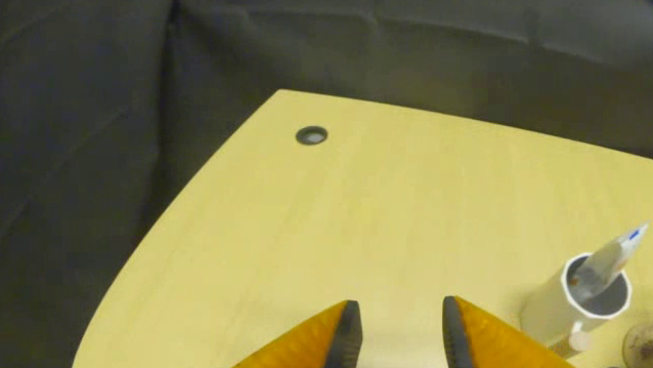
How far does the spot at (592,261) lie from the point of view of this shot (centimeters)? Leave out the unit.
20.2
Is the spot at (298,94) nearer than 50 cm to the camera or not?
no
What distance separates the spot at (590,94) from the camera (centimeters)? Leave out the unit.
47.2
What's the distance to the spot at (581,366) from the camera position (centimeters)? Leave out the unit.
21.9
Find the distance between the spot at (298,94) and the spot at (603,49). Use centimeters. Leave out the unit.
65.2
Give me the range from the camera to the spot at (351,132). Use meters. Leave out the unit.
0.572
